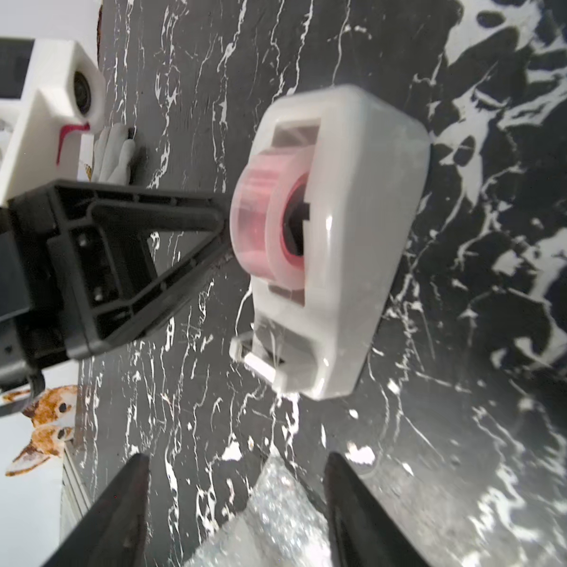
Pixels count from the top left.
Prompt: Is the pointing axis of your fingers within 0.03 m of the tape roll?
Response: no

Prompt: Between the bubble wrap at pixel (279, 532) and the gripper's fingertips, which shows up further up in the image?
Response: In the image, the gripper's fingertips appear further up.

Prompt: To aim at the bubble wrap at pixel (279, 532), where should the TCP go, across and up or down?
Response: I'd say 0.023 m to the right and 0.112 m down.

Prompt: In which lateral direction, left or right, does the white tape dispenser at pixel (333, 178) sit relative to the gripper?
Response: Going by the photo, right.

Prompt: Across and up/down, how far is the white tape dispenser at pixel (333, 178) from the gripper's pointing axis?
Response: The in-plane displacement from the gripper axis to the white tape dispenser at pixel (333, 178) amounts to 0.031 m to the right and 0.071 m up.

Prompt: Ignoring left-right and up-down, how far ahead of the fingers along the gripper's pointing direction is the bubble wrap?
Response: Approx. 0.042 m.

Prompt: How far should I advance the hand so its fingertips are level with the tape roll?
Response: 0.056 m ahead.

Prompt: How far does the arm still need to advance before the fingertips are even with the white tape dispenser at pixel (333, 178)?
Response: Around 0.049 m forward.

